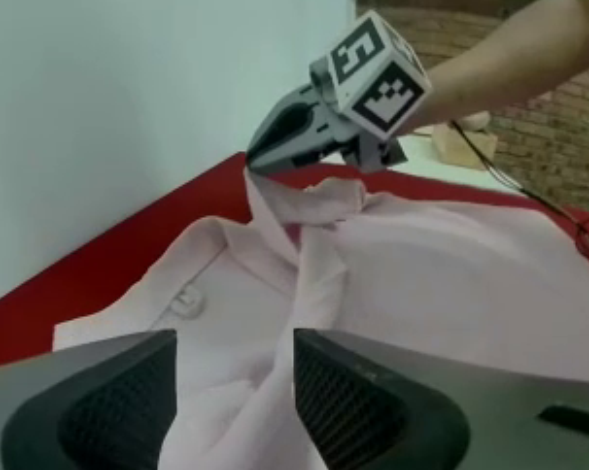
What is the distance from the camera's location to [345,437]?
0.078 m

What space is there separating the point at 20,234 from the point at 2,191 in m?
0.047

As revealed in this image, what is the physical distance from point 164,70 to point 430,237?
0.417m

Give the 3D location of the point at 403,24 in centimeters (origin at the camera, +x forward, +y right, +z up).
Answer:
(117.6, 55.8, 97.0)

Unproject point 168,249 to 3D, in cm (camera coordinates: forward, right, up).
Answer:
(28.2, -12.7, -1.7)

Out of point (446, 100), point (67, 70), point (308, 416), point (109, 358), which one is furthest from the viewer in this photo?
point (446, 100)

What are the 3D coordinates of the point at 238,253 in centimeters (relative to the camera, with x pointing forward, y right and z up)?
(29.5, -5.6, -1.9)

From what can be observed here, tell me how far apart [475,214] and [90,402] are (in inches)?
18.05

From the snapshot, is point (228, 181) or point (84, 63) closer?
point (84, 63)

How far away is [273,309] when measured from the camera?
24.7 cm

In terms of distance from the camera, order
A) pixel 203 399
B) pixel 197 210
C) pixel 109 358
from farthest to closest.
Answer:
pixel 197 210
pixel 203 399
pixel 109 358

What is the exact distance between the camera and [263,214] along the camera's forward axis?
307 millimetres

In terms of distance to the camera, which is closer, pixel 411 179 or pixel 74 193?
pixel 74 193

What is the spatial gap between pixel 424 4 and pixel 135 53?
142.8cm

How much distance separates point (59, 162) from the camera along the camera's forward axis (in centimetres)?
23.6

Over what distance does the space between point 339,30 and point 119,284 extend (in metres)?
1.303

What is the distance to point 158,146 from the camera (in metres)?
0.386

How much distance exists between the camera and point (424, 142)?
82.7cm

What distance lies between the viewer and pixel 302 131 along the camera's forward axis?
289 mm

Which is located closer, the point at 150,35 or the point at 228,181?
the point at 150,35

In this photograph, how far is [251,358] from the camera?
20.2cm

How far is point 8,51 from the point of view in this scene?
147 millimetres
